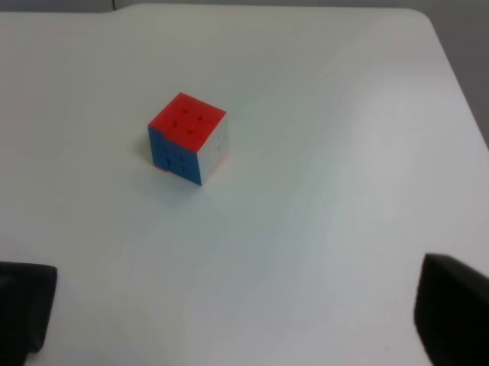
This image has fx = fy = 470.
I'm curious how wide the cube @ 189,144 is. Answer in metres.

0.08 meters

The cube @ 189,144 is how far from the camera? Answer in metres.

0.41 meters

